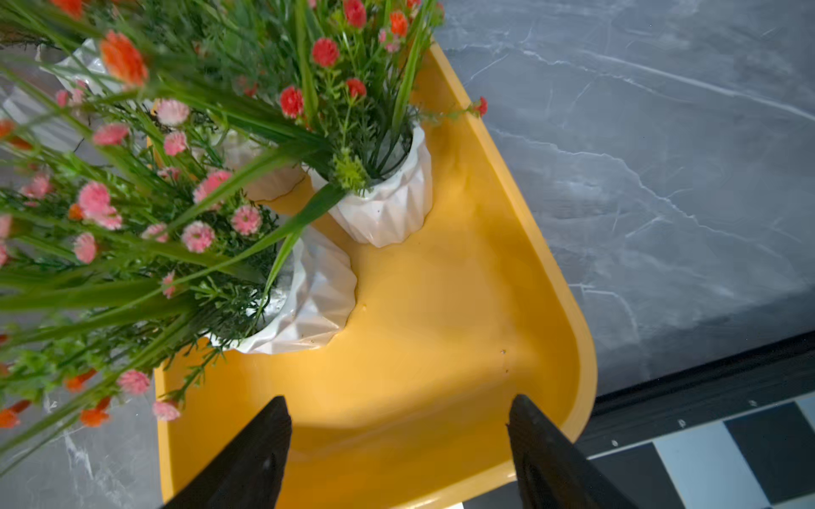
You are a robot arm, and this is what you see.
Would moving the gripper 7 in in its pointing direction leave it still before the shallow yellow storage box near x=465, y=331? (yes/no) no
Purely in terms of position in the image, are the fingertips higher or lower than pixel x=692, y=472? higher
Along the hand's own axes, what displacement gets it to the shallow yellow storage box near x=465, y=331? 2.0 in right, 2.5 in down and 4.3 in forward
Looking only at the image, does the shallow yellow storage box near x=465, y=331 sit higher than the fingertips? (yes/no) yes
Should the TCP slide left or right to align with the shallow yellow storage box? right
